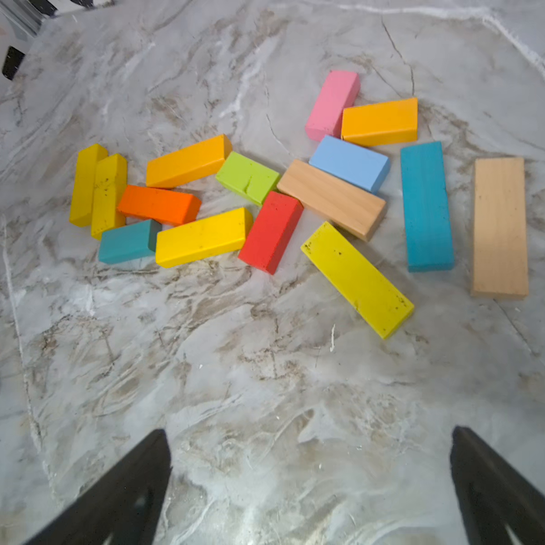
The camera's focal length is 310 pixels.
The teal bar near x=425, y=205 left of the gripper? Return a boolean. false
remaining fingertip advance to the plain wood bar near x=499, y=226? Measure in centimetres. 12.4 centimetres
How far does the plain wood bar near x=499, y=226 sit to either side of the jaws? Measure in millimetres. right 118 millimetres
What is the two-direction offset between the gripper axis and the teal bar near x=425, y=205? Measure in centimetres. right 7.7 centimetres, then up 3.1 centimetres
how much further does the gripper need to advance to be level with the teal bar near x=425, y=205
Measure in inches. 5.8 inches
